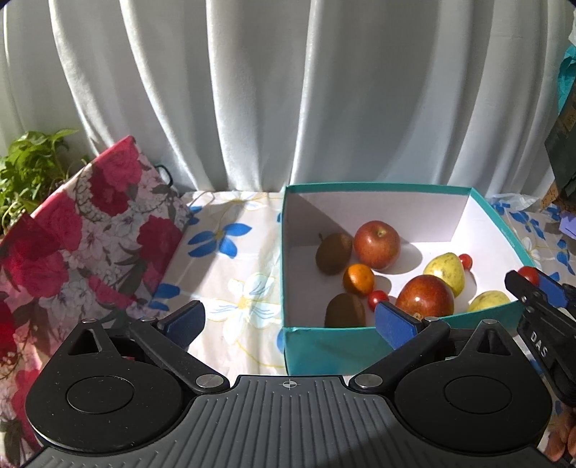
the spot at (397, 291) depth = 33.5cm
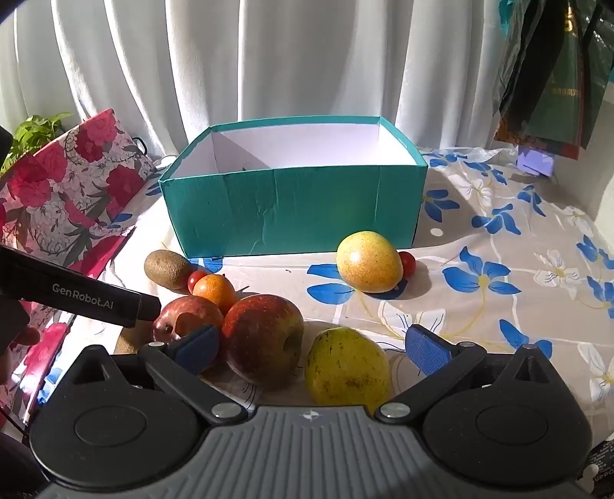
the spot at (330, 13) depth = 40.2cm
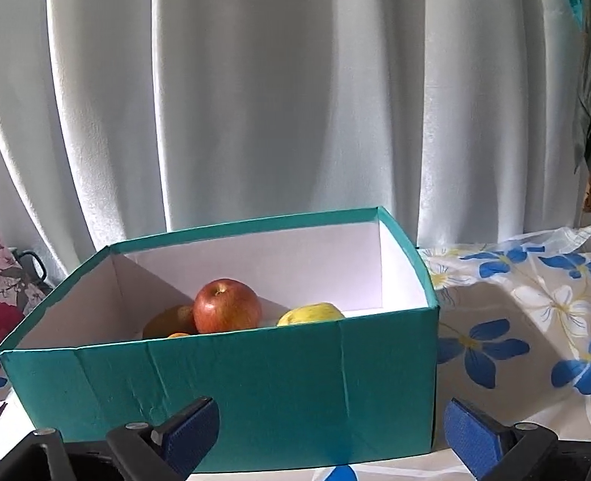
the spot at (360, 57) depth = 48.9cm
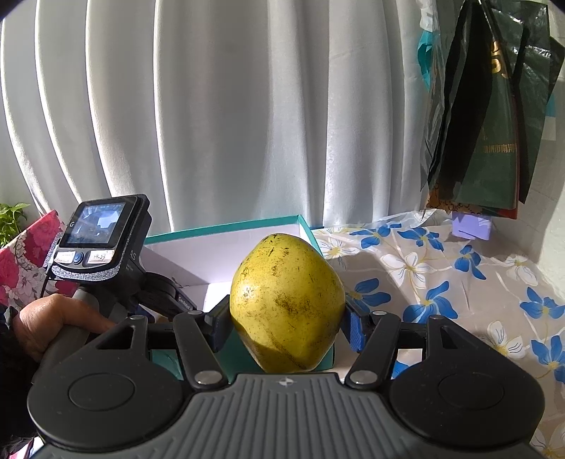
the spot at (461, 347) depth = 6.7cm
